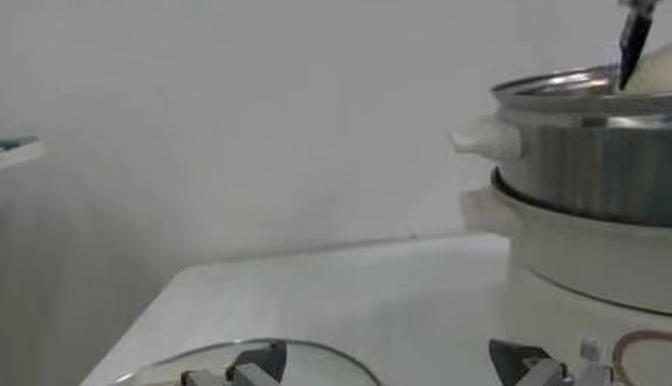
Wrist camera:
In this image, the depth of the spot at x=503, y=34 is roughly 64.5 centimetres.
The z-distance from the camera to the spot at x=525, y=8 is 63.5 centimetres.
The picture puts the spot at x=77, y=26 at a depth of 68.0 centimetres.
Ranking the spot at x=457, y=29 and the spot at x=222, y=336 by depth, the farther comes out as the spot at x=457, y=29.
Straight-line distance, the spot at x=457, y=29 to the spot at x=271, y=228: 36.8 centimetres.
